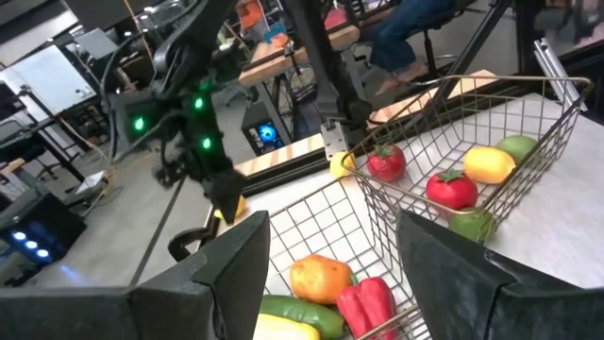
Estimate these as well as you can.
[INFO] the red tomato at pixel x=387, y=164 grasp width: 0.065 metres.
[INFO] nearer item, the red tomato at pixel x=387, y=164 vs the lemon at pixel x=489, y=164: The lemon.
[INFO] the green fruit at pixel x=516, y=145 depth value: 0.477 metres.
